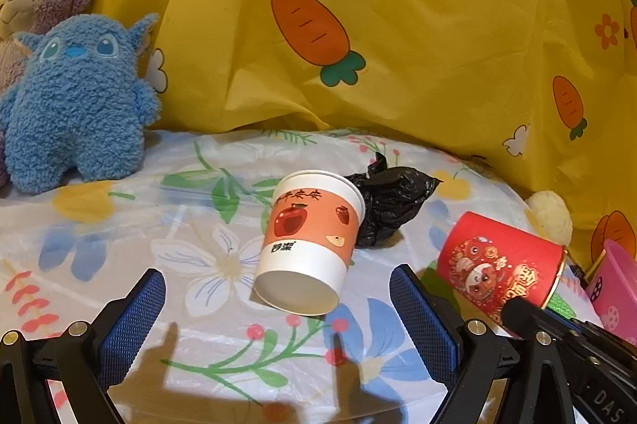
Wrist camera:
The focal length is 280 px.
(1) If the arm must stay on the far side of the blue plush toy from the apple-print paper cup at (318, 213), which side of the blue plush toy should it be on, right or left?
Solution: Left
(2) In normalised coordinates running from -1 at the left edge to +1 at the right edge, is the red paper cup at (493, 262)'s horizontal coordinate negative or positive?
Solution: Positive
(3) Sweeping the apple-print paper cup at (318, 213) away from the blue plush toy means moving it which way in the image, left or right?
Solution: Right
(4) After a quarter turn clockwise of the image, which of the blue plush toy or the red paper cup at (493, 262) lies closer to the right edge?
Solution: The blue plush toy
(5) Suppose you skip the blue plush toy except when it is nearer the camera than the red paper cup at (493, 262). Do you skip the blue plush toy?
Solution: Yes
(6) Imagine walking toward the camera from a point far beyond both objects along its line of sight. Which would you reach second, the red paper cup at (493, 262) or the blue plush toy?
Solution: The red paper cup
